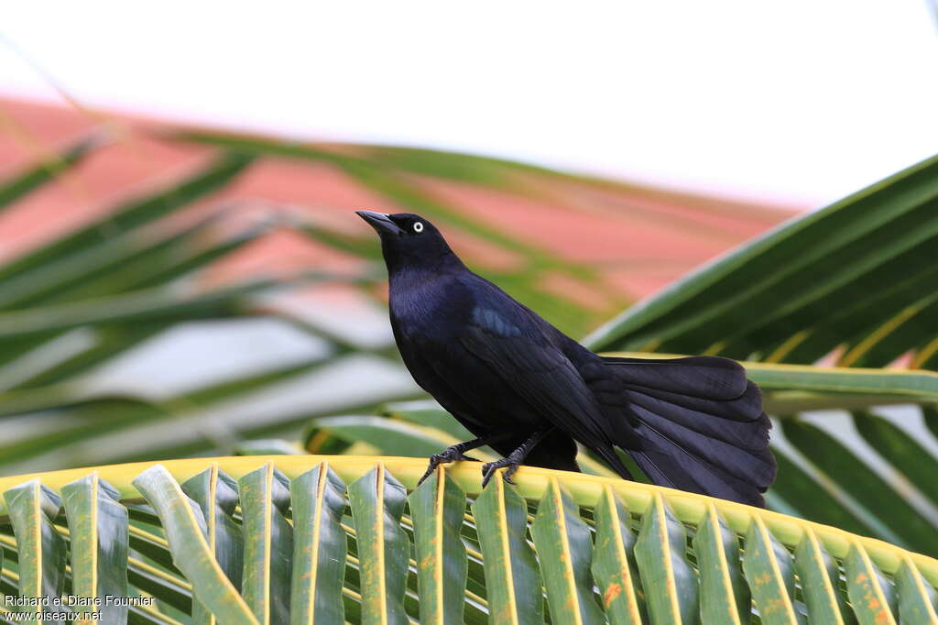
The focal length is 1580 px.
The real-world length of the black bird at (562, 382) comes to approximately 26.0 centimetres.
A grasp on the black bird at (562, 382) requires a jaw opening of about 8.1 centimetres.
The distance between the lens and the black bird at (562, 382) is 82.7 centimetres.
